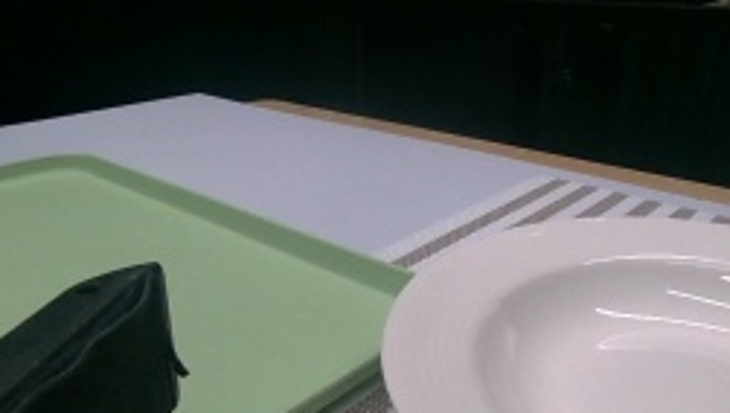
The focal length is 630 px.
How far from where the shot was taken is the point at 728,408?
201mm

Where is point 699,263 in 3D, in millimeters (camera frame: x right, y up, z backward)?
(140, -24, -253)

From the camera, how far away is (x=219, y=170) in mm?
510

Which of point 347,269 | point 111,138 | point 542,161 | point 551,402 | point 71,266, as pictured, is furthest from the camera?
point 111,138

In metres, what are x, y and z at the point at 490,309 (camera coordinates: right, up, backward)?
(0.046, -0.038, -0.226)

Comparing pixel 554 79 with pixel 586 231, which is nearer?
pixel 586 231

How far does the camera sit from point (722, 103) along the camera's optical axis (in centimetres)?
170.0

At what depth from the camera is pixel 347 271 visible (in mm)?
312

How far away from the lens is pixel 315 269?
1.061ft

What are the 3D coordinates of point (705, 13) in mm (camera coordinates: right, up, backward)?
(601, 342, -1087)

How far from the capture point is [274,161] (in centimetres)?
52.7

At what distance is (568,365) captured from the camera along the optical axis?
227 millimetres

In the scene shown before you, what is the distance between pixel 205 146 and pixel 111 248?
0.756 ft

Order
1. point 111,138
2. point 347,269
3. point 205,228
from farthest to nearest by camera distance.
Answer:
point 111,138
point 205,228
point 347,269

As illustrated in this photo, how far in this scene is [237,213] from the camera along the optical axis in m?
0.372

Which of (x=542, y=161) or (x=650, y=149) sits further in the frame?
(x=650, y=149)

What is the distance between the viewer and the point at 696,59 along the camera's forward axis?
173.1cm

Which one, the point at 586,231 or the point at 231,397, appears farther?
the point at 586,231

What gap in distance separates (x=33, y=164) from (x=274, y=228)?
24.8 cm

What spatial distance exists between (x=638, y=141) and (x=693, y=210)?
1.665 m

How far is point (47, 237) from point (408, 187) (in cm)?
22.7

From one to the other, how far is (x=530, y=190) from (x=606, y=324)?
0.192 metres

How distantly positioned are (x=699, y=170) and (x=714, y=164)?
0.144ft
